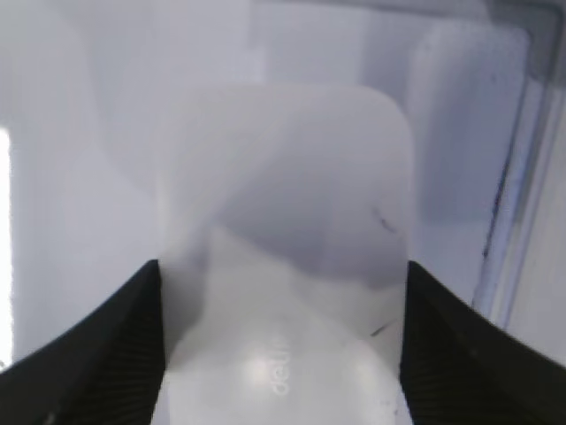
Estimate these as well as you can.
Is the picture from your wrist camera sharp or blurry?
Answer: The picture is rather blurry, with soft edges throughout.
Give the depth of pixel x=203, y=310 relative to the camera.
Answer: Pixel x=203, y=310 sits about 10.6 cm away.
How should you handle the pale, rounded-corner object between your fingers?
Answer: Grip it gently by its sides.
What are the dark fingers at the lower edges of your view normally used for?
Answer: Gripping and holding objects.
